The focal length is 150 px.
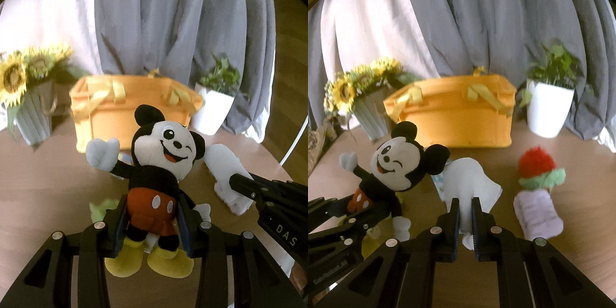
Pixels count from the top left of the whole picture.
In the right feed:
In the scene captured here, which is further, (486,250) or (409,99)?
(409,99)

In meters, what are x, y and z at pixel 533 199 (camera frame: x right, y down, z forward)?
(0.106, 0.066, 0.190)

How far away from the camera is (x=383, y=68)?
325 mm

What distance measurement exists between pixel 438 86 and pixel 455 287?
0.485m

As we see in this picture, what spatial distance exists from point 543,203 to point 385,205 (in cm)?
20.5

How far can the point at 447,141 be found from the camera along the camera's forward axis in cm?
35.4

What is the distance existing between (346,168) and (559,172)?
32.0 cm

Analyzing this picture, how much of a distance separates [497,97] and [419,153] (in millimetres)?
188

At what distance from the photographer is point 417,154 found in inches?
5.69

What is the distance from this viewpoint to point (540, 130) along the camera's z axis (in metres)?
0.368

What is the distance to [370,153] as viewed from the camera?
387mm

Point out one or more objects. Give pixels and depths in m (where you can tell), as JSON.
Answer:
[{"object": "orange basket", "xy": [458, 118], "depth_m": 0.308}, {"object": "lilac fluffy band", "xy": [538, 213]}, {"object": "tissue pack", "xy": [440, 182]}, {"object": "white cloth", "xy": [468, 180], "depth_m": 0.122}, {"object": "white plant pot", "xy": [548, 109], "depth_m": 0.311}]

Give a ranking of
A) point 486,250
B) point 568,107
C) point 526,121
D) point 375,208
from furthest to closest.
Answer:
1. point 526,121
2. point 568,107
3. point 375,208
4. point 486,250

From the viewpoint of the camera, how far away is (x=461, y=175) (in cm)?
12.7

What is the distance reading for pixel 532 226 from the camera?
0.529ft

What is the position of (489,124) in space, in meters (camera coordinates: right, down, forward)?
(0.059, -0.065, 0.310)

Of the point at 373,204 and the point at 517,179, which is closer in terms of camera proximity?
the point at 373,204

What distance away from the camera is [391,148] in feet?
0.446
